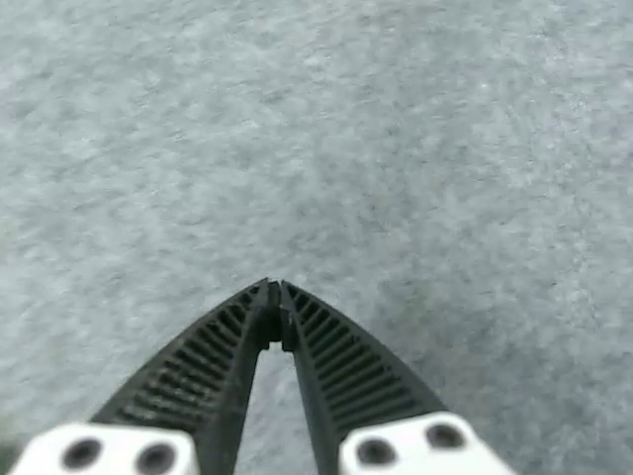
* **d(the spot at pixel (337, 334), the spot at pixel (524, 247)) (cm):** 11
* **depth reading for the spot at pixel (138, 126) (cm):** 19
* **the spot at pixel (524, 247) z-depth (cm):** 18
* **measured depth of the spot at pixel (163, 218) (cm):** 18
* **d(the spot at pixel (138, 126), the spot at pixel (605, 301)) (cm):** 20
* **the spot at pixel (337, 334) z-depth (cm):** 11
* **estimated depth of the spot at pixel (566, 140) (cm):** 19
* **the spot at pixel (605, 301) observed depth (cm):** 17
